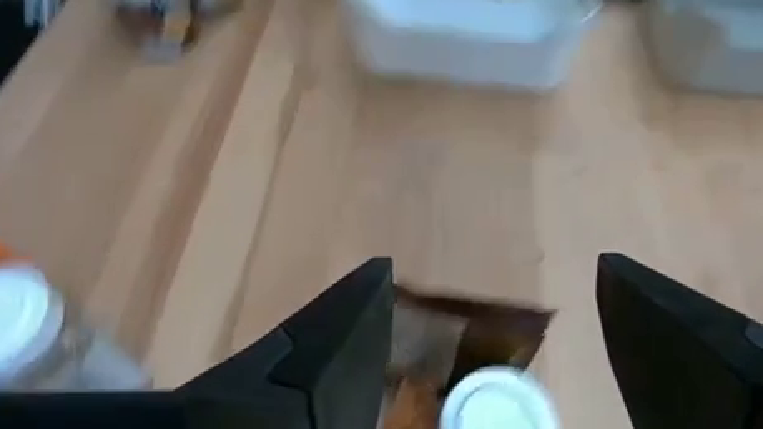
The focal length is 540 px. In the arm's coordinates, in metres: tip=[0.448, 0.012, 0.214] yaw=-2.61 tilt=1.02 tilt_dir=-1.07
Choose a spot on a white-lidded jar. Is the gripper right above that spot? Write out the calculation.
White-lidded jar: pixel (497, 424)
Spot straight below the gripper: (452, 424)
Offset right in the image ≈ 0.017 m
Offset up in the image ≈ 0.000 m
Image right, in the arm's axes = (cos(yaw), sin(yaw)) = (cos(-2.61), sin(-2.61)) = (-0.862, -0.507)
Image up, in the arm's axes = (-sin(yaw), cos(yaw)) = (0.507, -0.862)
Move = offset right × image right + offset up × image up = 0.017 × (-0.862, -0.507) + 0.000 × (0.507, -0.862) = (-0.015, -0.009) m
Target = tip + move = (0.448, 0.012) + (-0.015, -0.009) = (0.433, 0.003) m
Length of the move = √((-0.015)² + (-0.009)²) = 0.017 m
Lined up (within 0.02 m)? 0.017 < 0.02, so yes
